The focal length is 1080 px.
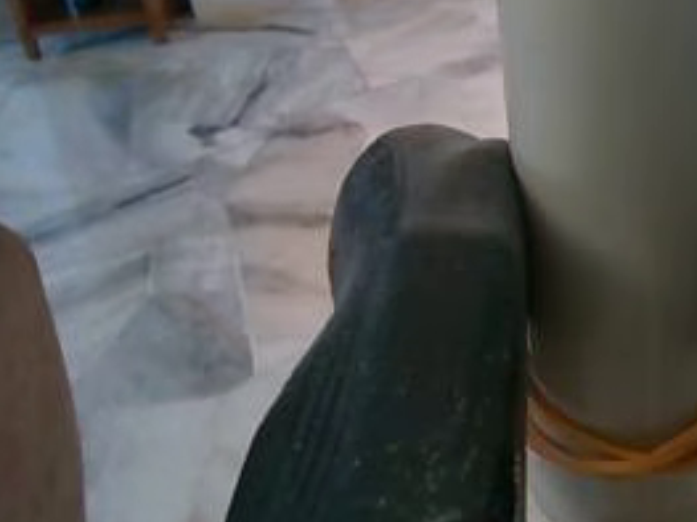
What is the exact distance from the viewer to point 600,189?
0.08 metres

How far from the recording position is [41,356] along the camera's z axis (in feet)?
3.07

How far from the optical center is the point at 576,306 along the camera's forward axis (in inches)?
3.56

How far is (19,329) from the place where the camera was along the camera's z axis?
2.990 ft

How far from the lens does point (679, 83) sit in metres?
0.08

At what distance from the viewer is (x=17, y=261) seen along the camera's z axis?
36.20 inches

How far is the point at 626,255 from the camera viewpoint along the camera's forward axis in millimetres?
85

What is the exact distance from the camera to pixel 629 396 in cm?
9.4

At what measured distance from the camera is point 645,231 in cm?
8.3
